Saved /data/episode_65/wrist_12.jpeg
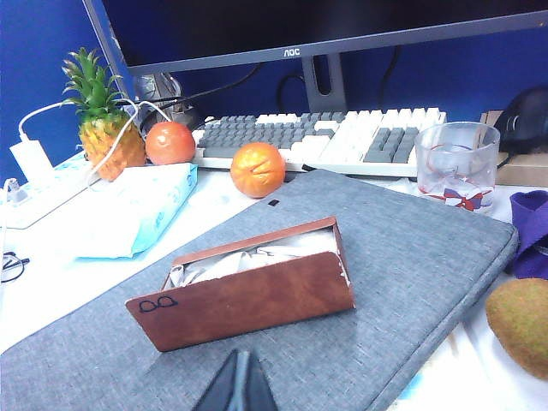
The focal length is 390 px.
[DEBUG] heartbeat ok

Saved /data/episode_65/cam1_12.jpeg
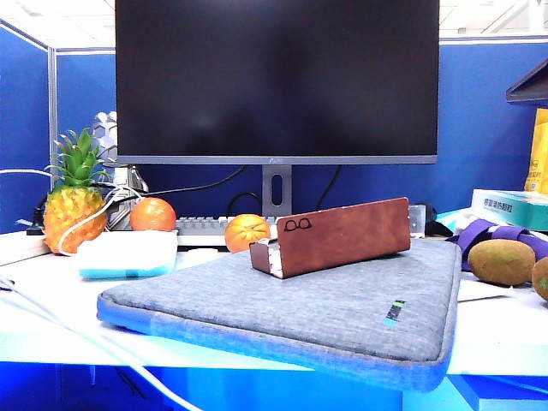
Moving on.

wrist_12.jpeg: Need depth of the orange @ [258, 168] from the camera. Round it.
52 cm
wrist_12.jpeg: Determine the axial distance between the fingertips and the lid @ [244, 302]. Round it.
14 cm
